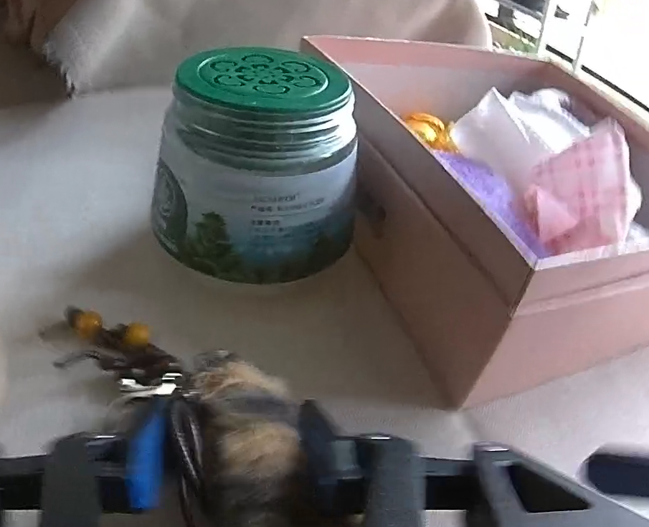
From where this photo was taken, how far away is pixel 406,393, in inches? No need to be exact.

Approx. 7 inches.

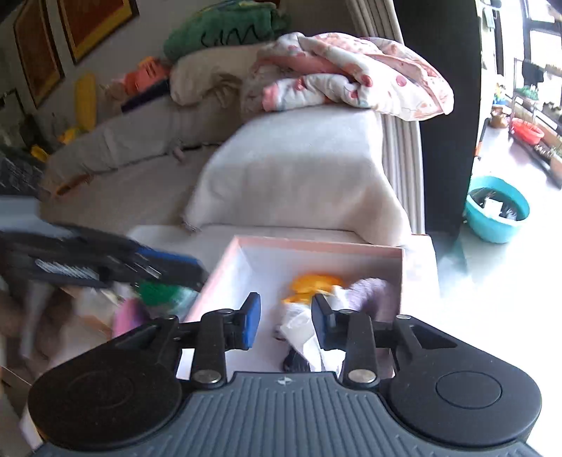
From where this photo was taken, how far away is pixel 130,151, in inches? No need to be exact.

Approx. 44 inches.

